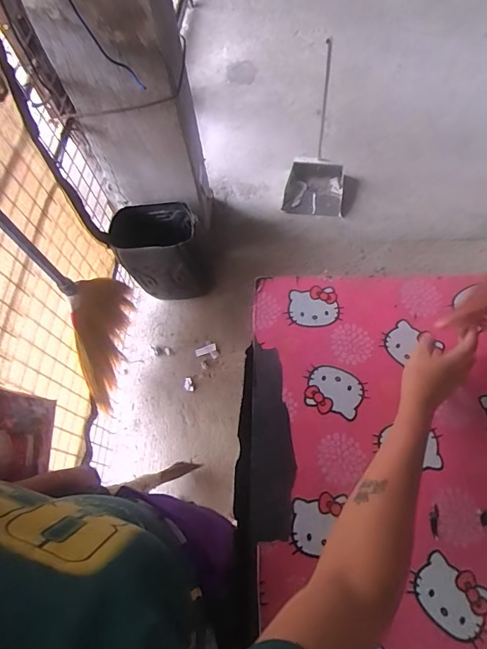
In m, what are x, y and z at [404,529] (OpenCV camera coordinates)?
(0.159, 0.202, 0.408)

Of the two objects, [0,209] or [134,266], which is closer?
[0,209]

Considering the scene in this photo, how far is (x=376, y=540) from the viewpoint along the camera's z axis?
1.284 feet

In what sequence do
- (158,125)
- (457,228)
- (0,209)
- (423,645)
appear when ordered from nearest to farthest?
1. (423,645)
2. (0,209)
3. (158,125)
4. (457,228)

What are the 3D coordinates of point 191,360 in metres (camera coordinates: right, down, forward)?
(-0.205, 0.141, 1.655)

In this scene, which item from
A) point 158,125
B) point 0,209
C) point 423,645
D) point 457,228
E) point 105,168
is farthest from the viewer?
point 457,228

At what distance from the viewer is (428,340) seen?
0.56m

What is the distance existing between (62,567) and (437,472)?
18.80 inches

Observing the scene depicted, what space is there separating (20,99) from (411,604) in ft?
4.20

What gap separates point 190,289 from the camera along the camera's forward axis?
178.4 centimetres

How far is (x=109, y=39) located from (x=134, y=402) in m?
1.16

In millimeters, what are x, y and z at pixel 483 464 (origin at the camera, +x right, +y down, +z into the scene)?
(323, 189, 559)

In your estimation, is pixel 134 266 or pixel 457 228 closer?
pixel 134 266

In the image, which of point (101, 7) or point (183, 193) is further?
point (183, 193)

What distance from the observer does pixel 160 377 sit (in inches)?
64.80

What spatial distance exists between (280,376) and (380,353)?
0.16 meters

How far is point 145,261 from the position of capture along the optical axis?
1.47 m

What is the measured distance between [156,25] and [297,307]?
871 millimetres

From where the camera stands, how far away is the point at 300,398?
2.015 ft

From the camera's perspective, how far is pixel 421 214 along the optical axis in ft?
6.21

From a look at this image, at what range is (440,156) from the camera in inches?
82.16

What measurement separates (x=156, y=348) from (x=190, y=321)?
6.97 inches

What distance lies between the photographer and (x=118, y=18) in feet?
3.35
